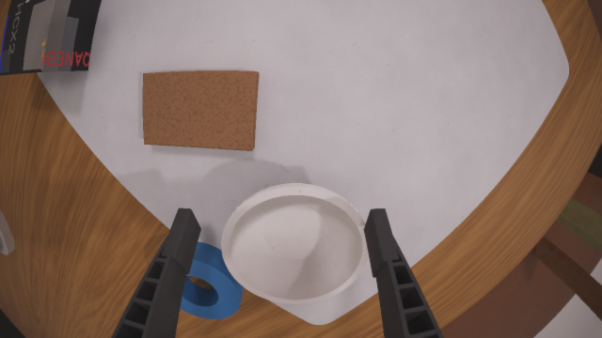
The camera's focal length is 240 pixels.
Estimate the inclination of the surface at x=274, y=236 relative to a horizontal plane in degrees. 0
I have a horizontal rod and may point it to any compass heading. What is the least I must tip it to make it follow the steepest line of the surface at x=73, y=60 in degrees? 90
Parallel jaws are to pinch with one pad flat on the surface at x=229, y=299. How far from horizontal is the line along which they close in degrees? 90
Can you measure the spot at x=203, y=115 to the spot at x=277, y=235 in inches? 3.3
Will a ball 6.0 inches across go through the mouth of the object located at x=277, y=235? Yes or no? No.
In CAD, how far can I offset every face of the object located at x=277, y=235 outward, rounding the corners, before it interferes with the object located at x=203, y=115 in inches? 0.8
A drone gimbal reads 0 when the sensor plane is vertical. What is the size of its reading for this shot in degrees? 72
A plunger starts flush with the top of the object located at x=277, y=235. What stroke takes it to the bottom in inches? 0.9
